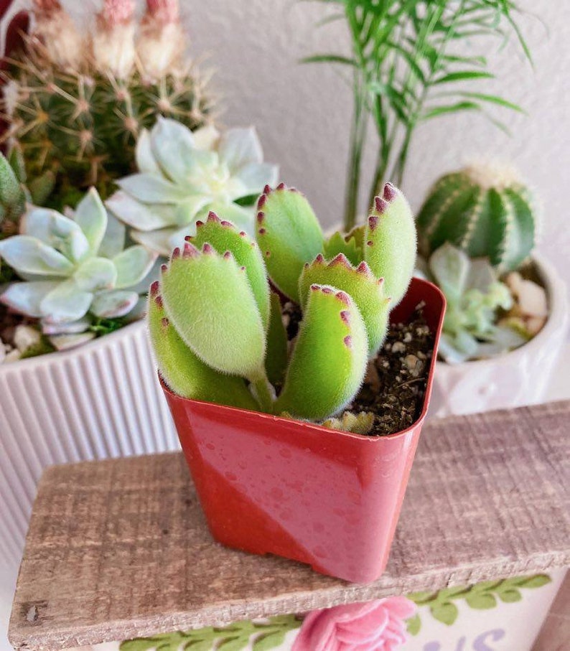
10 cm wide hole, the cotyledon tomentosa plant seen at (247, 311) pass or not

Yes

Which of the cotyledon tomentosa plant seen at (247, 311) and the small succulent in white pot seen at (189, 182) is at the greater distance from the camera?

The small succulent in white pot sits farther back.

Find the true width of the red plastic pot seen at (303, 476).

Best guess: 5.2 cm.

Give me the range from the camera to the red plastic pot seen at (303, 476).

Approximately 22.2 cm.

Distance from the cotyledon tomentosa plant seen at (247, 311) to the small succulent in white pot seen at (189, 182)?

Straight line: 12.3 cm.

